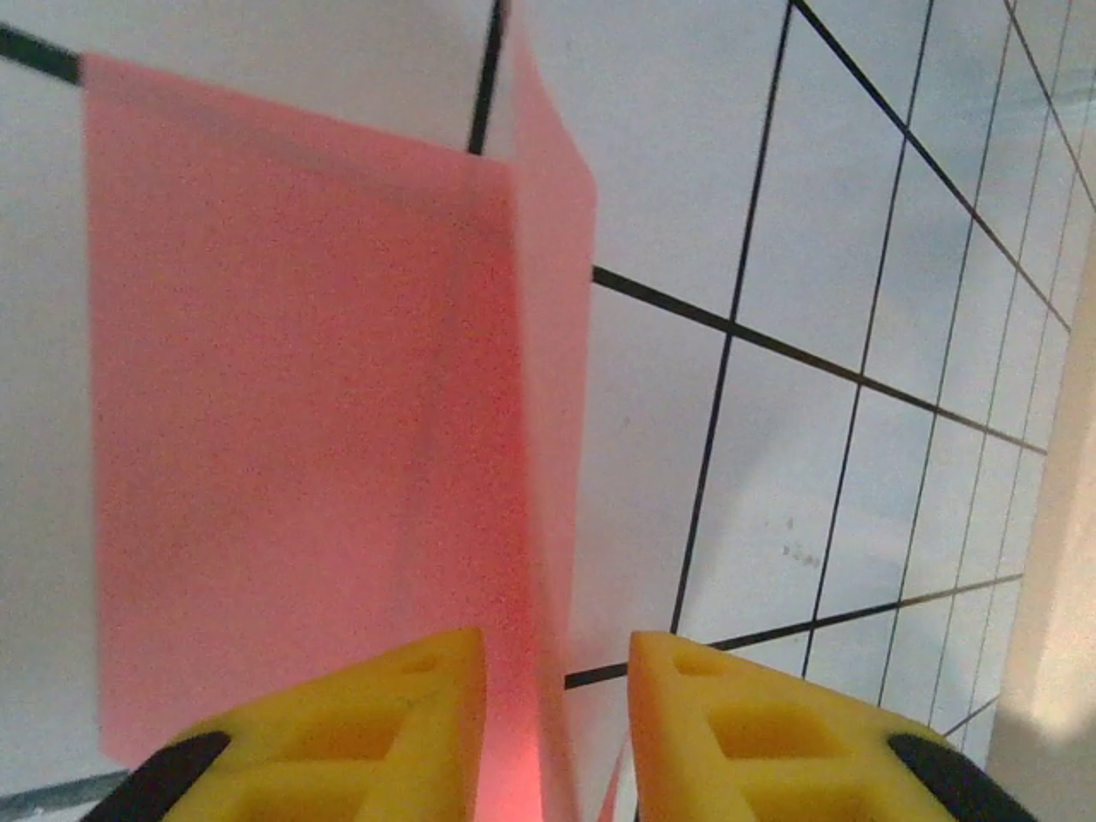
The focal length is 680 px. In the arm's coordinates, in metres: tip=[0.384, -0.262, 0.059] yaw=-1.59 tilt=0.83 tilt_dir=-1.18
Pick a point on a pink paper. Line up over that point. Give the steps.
Pink paper: at (339, 309)
Spot straight below the gripper: (372, 567)
Gap right in the picture ≈ -0.004 m
Gap up in the picture ≈ 0.048 m
Picture right, in the arm's axes = (cos(yaw), sin(yaw)) = (cos(-1.59), sin(-1.59)) = (-0.019, -1.000)
Picture up, in the arm's axes = (-sin(yaw), cos(yaw)) = (1.000, -0.019)
Move = gap right × picture right + gap up × picture up = -0.004 × (-0.019, -1.000) + 0.048 × (1.000, -0.019) = (0.048, 0.003) m
Target = tip + move = (0.384, -0.262) + (0.048, 0.003) = (0.432, -0.259) m
Distance to move = √(0.048² + 0.003²) = 0.048 m
Lined up before the move (within 0.02 m)? 0.048 ≥ 0.02, so no
